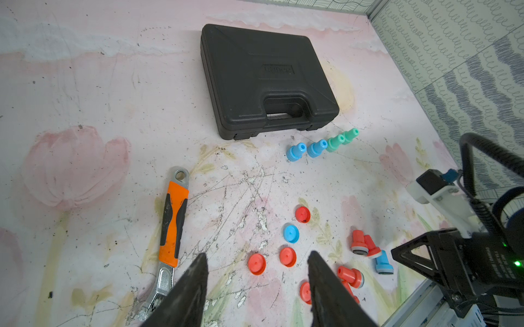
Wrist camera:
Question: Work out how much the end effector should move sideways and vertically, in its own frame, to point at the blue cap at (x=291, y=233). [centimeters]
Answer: In the gripper frame, pointing the fingers straight at the blue cap at (x=291, y=233) calls for a shift of 5.5 centimeters to the right and 15.2 centimeters down.

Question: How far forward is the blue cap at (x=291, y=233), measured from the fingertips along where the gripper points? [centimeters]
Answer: 15.7 centimeters from the fingertips.

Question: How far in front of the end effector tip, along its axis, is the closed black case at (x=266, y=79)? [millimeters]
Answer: Still 274 millimeters.

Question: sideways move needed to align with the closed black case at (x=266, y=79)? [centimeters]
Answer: Approximately 1.4 centimeters to the right.

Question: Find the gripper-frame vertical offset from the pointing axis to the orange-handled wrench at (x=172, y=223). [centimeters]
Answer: The gripper's vertical error to the orange-handled wrench at (x=172, y=223), expressed in its own frame, is 9.2 centimeters down.

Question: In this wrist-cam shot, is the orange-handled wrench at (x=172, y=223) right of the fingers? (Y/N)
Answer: N.

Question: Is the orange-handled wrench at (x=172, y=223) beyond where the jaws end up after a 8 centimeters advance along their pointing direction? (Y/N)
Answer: Y.

